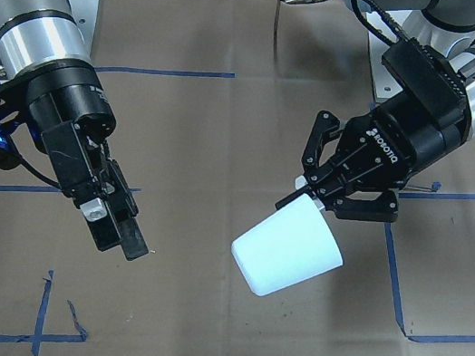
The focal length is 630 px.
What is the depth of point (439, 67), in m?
0.519
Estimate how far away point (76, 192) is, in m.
0.498
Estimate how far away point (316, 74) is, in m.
1.098
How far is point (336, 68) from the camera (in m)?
1.101
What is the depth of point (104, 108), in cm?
56.4
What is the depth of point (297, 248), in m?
0.562
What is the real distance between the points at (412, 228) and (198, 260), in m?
0.323
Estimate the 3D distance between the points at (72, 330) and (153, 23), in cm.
60.3
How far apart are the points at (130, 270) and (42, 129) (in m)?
0.378
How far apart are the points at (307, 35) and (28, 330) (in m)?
0.684
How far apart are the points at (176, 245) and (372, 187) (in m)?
0.408
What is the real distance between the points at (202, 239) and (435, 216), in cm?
35.7
